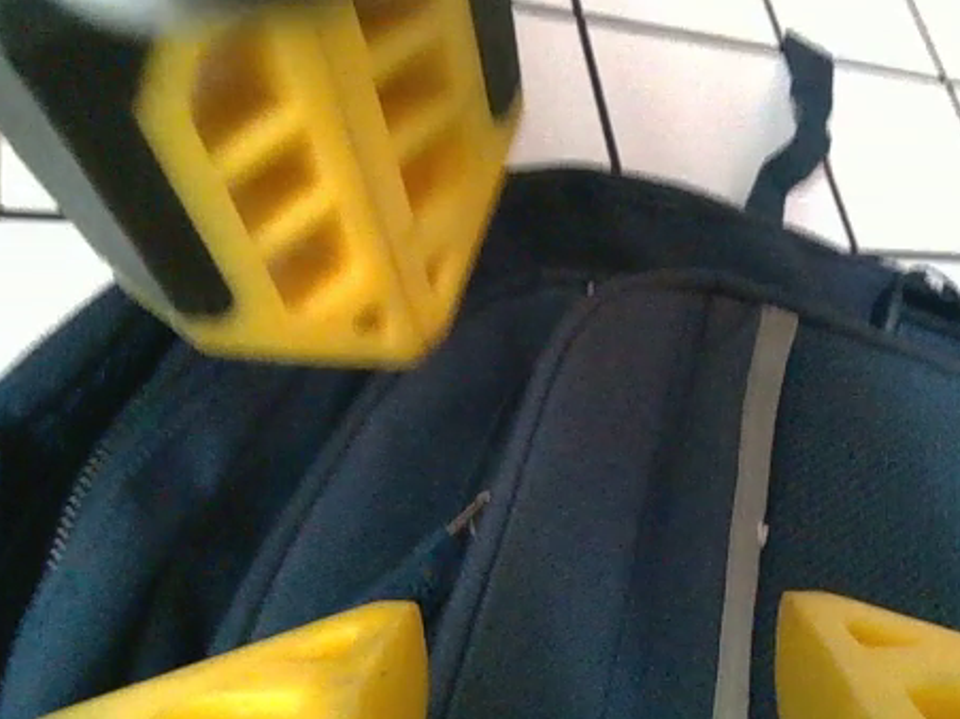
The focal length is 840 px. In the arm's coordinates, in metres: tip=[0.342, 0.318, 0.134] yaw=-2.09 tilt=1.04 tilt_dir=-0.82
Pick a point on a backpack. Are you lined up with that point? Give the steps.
Backpack: at (684, 415)
Going straight down, the gripper lands at: (459, 680)
Offset right in the image ≈ 0.047 m
Offset up in the image ≈ 0.055 m
Image right, in the arm's axes = (cos(yaw), sin(yaw)) = (cos(-2.09), sin(-2.09)) = (-0.496, -0.868)
Image up, in the arm's axes = (-sin(yaw), cos(yaw)) = (0.868, -0.496)
Move = offset right * image right + offset up * image up = 0.047 * (-0.496, -0.868) + 0.055 * (0.868, -0.496) = (0.024, -0.068) m
Goal = tip + move = (0.342, 0.318) + (0.024, -0.068) = (0.366, 0.250) m
Distance to move = sqrt(0.024^2 + (-0.068)^2) = 0.072 m
Lined up (within 0.02 m)? 0.072 >= 0.02, so no
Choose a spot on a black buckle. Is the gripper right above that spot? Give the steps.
Black buckle: at (924, 305)
Going straight down, the gripper lands at: (459, 680)
Offset right in the image ≈ 0.160 m
Offset up in the image ≈ 0.121 m
Image right, in the arm's axes = (cos(yaw), sin(yaw)) = (cos(-2.09), sin(-2.09)) = (-0.496, -0.868)
Image up, in the arm's axes = (-sin(yaw), cos(yaw)) = (0.868, -0.496)
Move = offset right * image right + offset up * image up = 0.160 * (-0.496, -0.868) + 0.121 * (0.868, -0.496) = (0.026, -0.199) m
Goal = tip + move = (0.342, 0.318) + (0.026, -0.199) = (0.368, 0.119) m
Distance to move = sqrt(0.026^2 + (-0.199)^2) = 0.201 m
Lined up (within 0.02 m)? 0.201 >= 0.02, so no
